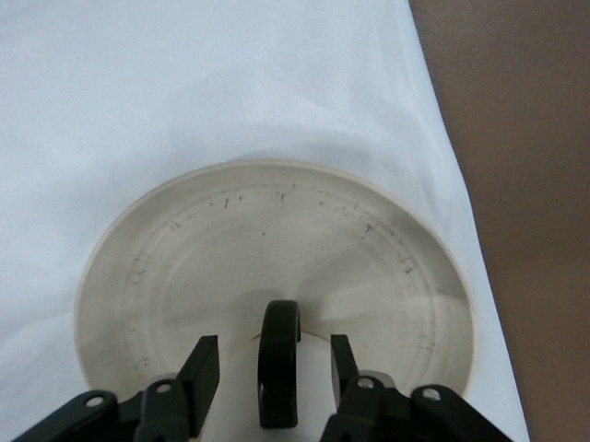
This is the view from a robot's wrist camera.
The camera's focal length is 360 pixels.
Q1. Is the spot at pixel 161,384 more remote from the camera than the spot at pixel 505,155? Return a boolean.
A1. false

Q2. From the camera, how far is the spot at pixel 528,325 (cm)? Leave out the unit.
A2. 22

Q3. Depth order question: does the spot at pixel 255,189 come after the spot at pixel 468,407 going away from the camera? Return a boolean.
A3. true

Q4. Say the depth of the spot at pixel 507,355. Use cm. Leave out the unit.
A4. 23

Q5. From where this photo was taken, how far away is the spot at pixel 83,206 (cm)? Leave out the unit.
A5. 21

